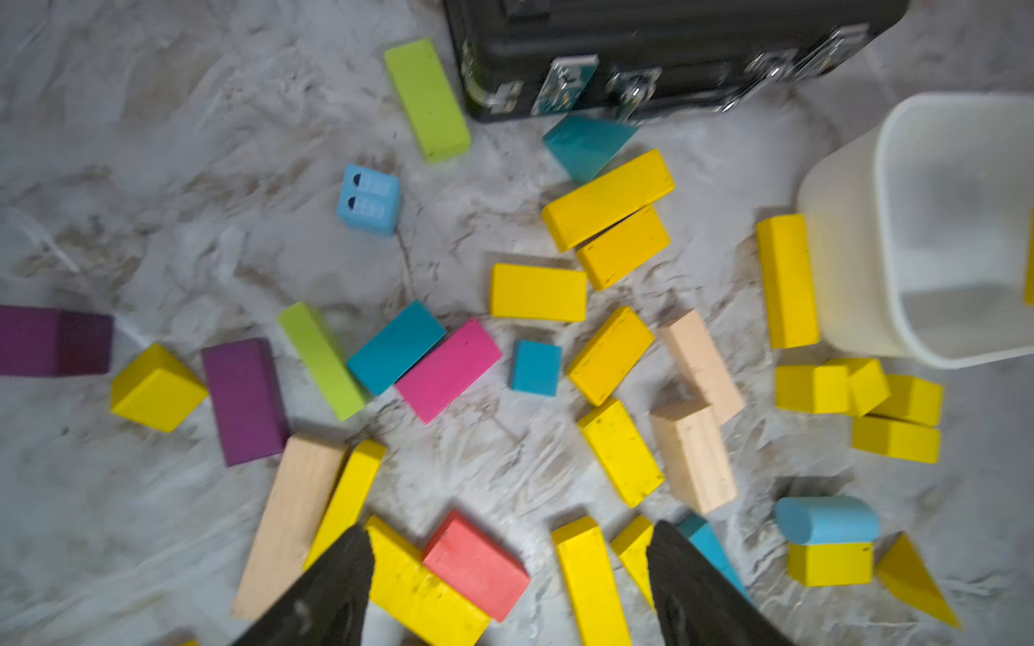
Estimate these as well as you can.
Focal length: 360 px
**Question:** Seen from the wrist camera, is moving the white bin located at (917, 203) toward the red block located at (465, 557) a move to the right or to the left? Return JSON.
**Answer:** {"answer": "left"}

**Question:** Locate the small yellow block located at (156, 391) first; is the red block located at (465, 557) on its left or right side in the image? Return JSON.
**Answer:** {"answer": "right"}

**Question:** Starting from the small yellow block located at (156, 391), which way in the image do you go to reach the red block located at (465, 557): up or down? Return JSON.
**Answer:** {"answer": "down"}

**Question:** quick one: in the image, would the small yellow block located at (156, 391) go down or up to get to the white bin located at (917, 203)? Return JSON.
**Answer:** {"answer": "up"}

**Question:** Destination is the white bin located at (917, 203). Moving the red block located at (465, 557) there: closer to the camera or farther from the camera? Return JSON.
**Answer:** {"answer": "farther"}

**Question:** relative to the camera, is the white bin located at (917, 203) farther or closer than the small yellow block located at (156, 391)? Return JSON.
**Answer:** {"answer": "farther"}

